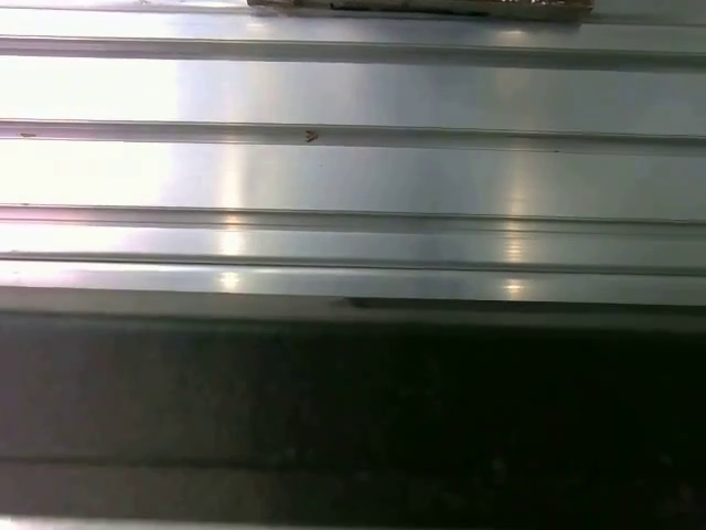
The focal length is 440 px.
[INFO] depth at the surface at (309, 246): 21 cm
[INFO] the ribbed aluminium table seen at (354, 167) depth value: 21 cm
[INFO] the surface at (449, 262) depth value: 21 cm
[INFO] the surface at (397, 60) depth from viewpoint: 20 cm
